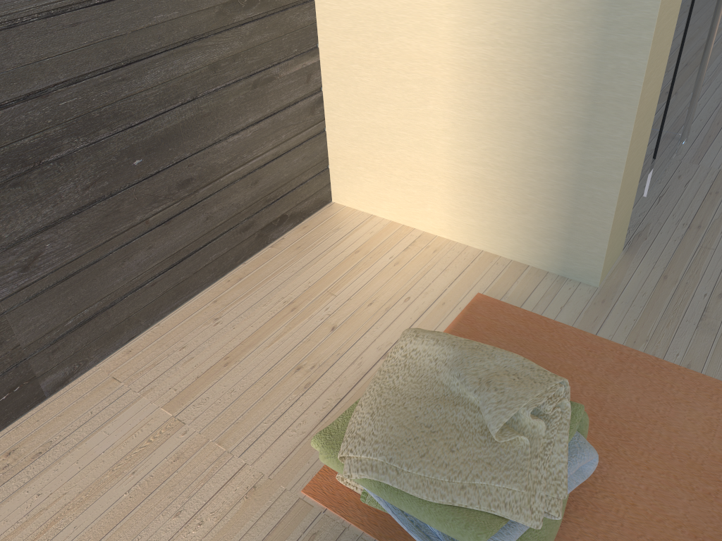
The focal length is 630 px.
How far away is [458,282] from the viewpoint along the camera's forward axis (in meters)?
1.67

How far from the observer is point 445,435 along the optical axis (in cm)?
107

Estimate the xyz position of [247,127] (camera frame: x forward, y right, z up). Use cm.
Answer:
(165, -30, 38)

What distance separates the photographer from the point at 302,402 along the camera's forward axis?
4.45 feet

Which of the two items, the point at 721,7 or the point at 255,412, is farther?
the point at 721,7

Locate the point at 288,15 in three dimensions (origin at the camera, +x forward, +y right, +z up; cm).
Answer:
(164, -19, 67)

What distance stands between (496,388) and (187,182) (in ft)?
2.97

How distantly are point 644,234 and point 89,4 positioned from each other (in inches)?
60.4

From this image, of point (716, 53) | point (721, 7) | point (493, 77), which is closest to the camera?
point (493, 77)

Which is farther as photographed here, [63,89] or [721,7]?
[721,7]

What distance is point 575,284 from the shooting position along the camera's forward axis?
164 cm

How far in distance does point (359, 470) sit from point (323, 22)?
1232 mm

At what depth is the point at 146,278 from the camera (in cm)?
152

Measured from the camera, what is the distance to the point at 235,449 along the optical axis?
1.26 metres

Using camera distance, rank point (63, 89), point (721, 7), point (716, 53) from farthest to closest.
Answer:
point (716, 53) → point (721, 7) → point (63, 89)

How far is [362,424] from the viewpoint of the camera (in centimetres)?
110

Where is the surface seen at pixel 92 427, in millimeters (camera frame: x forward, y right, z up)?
(1327, -569, -333)

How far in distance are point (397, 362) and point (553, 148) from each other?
68 centimetres

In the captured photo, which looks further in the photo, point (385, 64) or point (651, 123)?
point (385, 64)

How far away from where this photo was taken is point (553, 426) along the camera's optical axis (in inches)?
41.7

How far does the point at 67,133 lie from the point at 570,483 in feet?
3.78

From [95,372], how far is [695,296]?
1.48 metres

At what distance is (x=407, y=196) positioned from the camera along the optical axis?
6.10 ft
